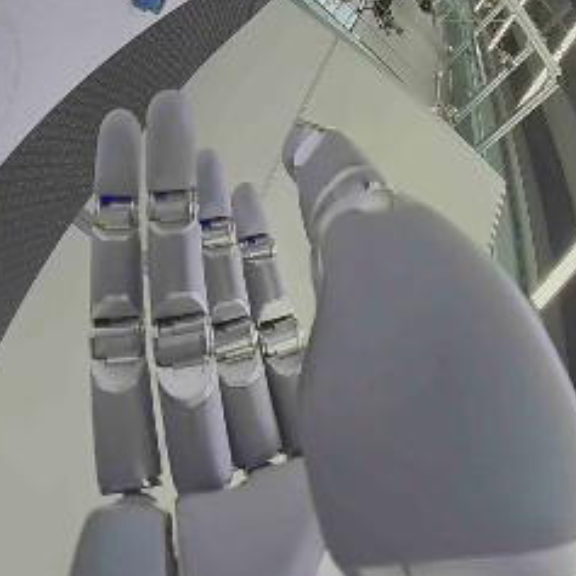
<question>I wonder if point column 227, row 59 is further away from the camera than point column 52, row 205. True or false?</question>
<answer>true</answer>
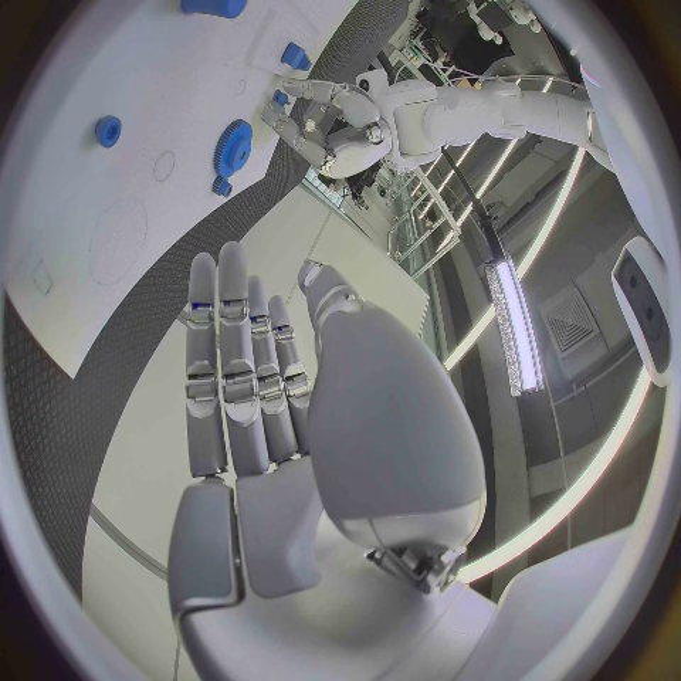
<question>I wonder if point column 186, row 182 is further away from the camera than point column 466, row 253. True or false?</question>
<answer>false</answer>
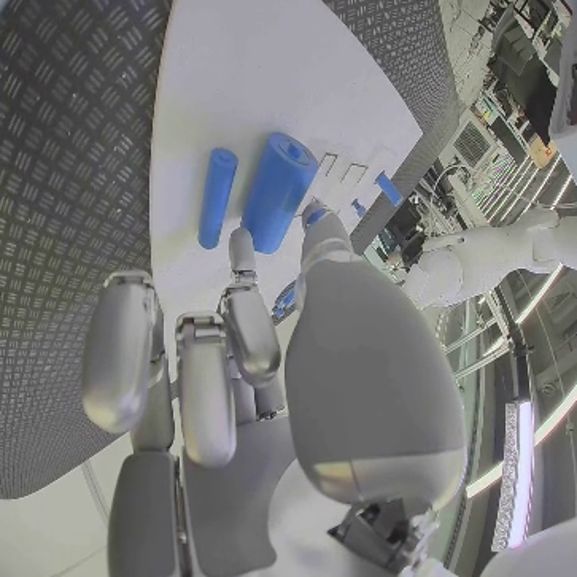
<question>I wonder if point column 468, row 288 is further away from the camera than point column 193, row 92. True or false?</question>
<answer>true</answer>
